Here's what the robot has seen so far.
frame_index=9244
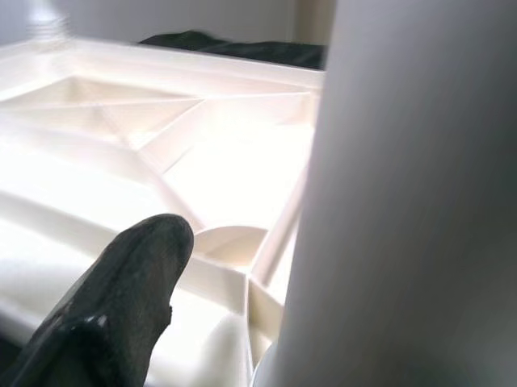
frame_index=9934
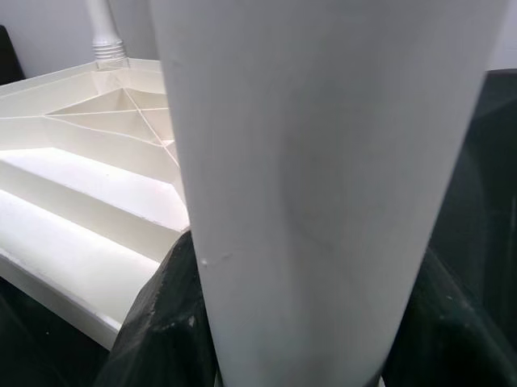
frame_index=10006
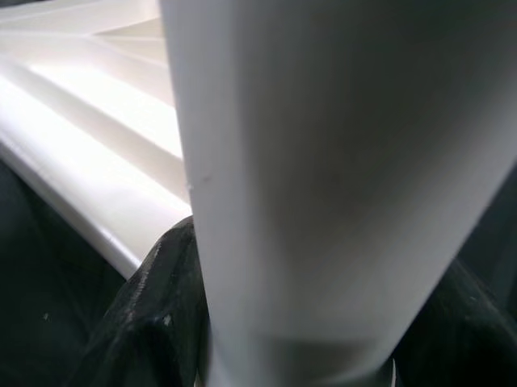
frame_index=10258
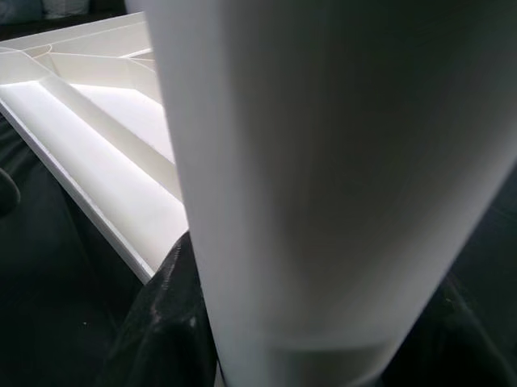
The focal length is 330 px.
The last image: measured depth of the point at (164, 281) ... 6.3 centimeters
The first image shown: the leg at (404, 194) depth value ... 5.7 centimeters
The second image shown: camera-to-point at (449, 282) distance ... 5.9 centimeters
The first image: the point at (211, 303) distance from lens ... 12.6 centimeters
